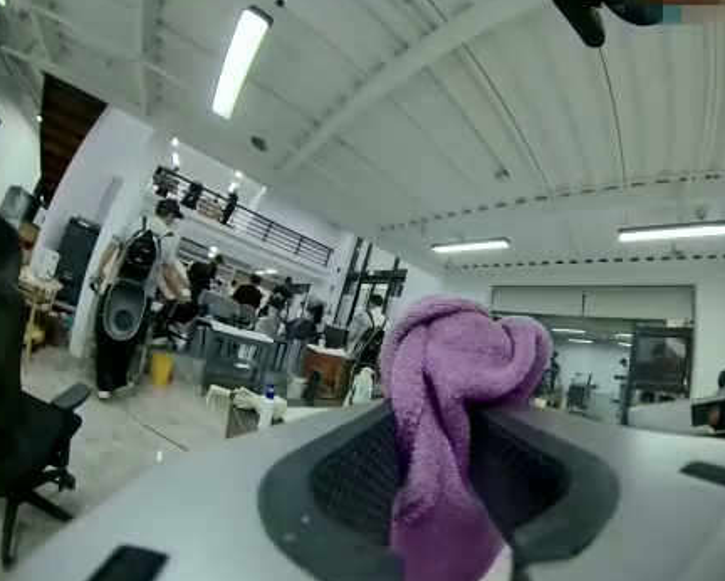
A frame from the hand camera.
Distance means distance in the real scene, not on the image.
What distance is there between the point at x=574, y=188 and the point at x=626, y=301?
~250.1 centimetres
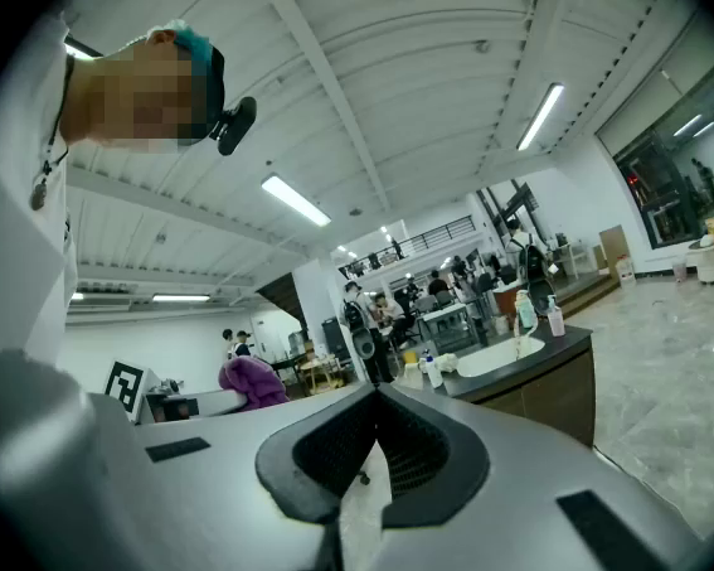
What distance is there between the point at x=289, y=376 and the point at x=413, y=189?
~434.0 centimetres
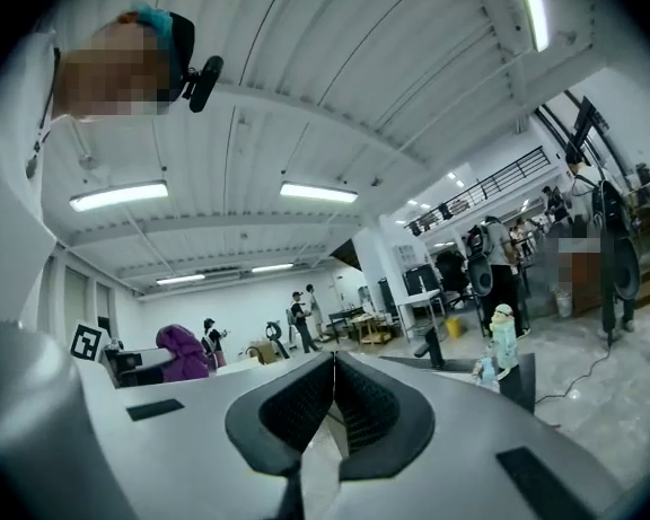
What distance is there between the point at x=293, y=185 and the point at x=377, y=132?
~121.8 centimetres
